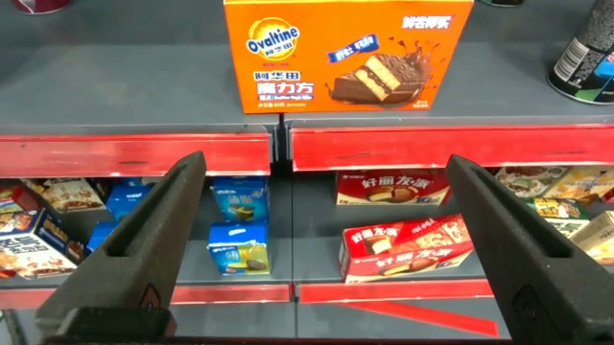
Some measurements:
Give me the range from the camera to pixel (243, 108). Around 31 cm.
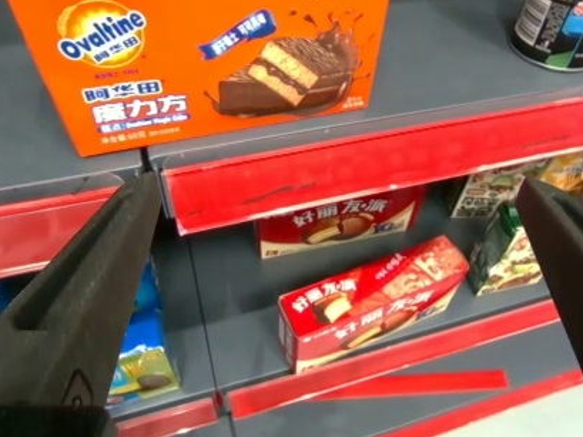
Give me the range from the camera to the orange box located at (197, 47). Around 24 cm.
